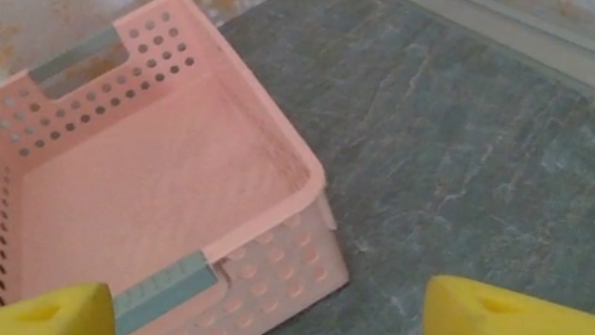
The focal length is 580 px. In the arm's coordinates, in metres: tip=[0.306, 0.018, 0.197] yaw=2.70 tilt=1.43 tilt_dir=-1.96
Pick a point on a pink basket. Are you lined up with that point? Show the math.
Pink basket: pixel (162, 183)
Spot straight below the gripper: below the image
Gap right in the image ~ -0.150 m
Gap up in the image ~ 0.253 m
Image right, in the arm's axes = (cos(yaw), sin(yaw)) = (cos(2.70), sin(2.70)) = (-0.904, 0.427)
Image up, in the arm's axes = (-sin(yaw), cos(yaw)) = (-0.427, -0.904)
Move = gap right * image right + gap up * image up = -0.150 * (-0.904, 0.427) + 0.253 * (-0.427, -0.904) = (0.028, -0.293) m
New position = tip + move = (0.306, 0.018) + (0.028, -0.293) = (0.334, -0.275) m
Length of the move = sqrt(0.028**2 + (-0.293)**2) = 0.294 m
Lined up (within 0.02 m)? 0.294 >= 0.02, so no
